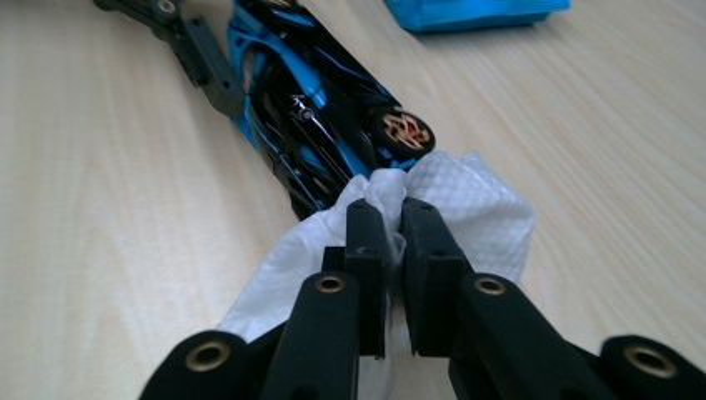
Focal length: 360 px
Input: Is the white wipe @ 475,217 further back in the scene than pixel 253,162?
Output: no
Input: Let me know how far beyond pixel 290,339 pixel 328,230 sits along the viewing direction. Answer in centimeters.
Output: 4.5
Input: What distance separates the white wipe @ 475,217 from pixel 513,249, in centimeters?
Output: 1.8
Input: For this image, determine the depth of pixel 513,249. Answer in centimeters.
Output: 11.2
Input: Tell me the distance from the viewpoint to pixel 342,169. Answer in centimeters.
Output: 13.0
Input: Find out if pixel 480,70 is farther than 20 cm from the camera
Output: yes
